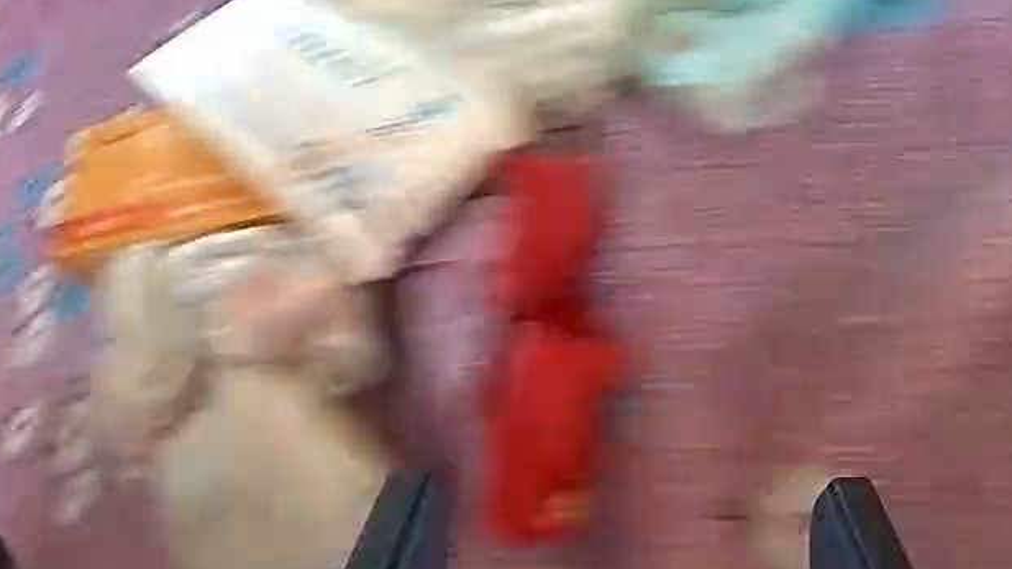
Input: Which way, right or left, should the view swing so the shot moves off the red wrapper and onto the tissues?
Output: left
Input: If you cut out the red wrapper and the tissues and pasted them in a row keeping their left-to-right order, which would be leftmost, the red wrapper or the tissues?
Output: the tissues
